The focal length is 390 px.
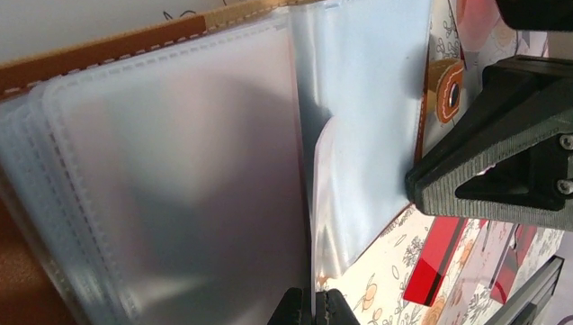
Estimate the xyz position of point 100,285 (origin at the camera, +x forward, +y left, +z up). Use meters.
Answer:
(0.080, 0.038, -0.025)

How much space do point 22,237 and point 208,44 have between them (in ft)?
0.164

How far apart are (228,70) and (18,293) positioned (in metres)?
0.060

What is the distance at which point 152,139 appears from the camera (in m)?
0.077

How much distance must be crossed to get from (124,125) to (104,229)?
20mm

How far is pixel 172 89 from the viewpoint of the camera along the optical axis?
0.253ft

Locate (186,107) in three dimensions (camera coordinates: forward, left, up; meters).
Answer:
(0.081, 0.020, 0.011)

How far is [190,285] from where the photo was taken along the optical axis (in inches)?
3.81

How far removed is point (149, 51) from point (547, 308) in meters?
0.837

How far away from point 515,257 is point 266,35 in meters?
0.412

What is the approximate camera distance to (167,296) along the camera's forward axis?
0.303ft

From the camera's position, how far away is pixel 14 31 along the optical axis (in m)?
0.068

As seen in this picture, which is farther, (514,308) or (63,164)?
(514,308)

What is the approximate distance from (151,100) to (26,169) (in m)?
0.023

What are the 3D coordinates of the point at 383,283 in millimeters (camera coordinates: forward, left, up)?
(191, -49, -60)

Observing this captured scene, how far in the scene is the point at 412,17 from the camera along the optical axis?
0.135 m

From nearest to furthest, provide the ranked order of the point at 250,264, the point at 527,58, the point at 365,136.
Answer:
the point at 250,264 < the point at 365,136 < the point at 527,58

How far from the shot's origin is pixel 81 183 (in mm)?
70

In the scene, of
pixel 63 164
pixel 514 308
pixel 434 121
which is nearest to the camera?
pixel 63 164

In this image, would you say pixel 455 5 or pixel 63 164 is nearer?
pixel 63 164

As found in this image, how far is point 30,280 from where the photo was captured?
75 millimetres

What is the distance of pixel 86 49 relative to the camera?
0.071 metres

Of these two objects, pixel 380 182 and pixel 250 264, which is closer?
pixel 250 264
